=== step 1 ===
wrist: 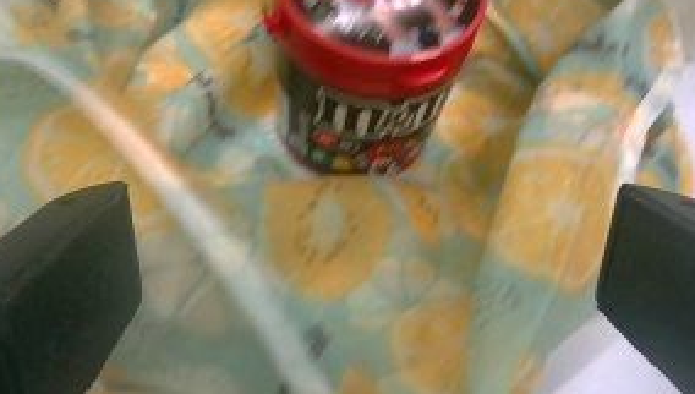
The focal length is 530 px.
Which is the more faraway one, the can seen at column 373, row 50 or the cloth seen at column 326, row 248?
cloth
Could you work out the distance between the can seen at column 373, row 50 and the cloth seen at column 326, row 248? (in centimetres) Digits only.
6.3
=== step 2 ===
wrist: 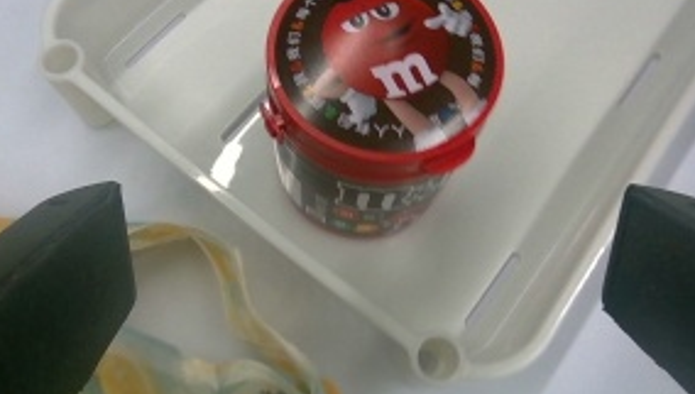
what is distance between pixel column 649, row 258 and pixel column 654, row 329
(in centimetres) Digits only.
1.1
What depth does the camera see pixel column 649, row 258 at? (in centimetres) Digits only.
8.3
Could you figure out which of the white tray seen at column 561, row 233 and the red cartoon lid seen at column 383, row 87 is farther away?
white tray
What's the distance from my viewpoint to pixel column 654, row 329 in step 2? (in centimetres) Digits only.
8.3
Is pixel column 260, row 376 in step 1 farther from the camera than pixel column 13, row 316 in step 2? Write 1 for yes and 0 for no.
1
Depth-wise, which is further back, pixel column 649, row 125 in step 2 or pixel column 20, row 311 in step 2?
pixel column 649, row 125 in step 2
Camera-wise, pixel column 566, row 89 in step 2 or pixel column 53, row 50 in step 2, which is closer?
pixel column 53, row 50 in step 2
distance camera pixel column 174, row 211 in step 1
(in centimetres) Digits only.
13.0
